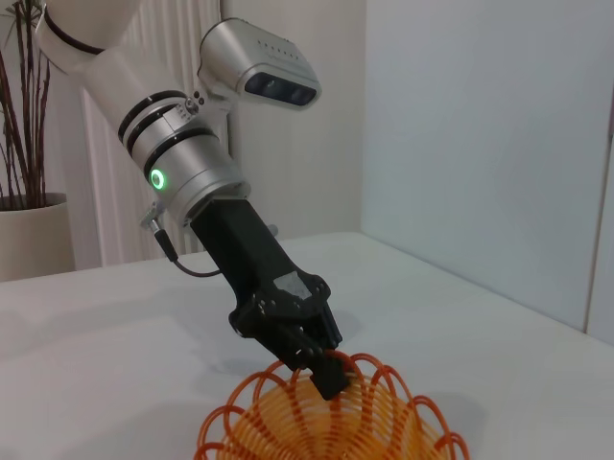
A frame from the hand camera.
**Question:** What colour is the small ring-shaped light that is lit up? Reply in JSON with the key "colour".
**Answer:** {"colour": "green"}

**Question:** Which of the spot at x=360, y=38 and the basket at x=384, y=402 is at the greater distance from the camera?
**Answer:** The spot at x=360, y=38.

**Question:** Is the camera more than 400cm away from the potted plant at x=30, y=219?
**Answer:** Nope.

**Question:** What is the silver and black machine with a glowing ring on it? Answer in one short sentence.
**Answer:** It is a robot arm with a gripper.

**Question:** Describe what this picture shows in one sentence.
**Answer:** A robot arm reaches down to the rim of an orange woven basket on a white surface, with a potted plant and pale walls behind.

